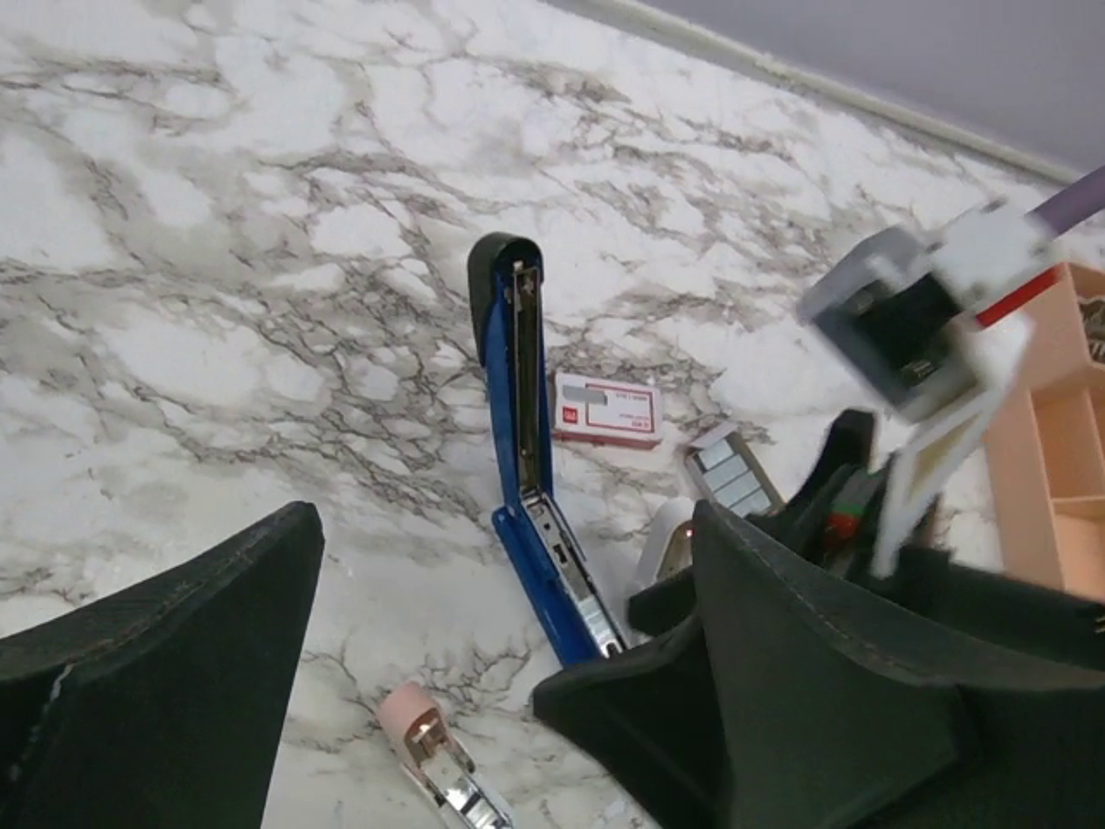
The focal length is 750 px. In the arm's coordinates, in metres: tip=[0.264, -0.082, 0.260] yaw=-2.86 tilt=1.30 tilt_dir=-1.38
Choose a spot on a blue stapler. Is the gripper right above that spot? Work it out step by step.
Blue stapler: pixel (505, 259)
Going straight down, the gripper lands at: (363, 657)
Error right in the picture ≈ 0.030 m
Error up in the picture ≈ 0.148 m
Picture right, in the arm's axes = (cos(yaw), sin(yaw)) = (cos(-2.86), sin(-2.86)) = (-0.961, -0.278)
Picture up, in the arm's axes = (-sin(yaw), cos(yaw)) = (0.278, -0.961)
Move = error right × picture right + error up × picture up = 0.030 × (-0.961, -0.278) + 0.148 × (0.278, -0.961) = (0.012, -0.151) m
New position = tip + move = (0.264, -0.082) + (0.012, -0.151) = (0.276, -0.233) m
Distance to move = √(0.012² + (-0.151)²) = 0.151 m
Lined up (within 0.02 m)? 0.151 ≥ 0.02, so no
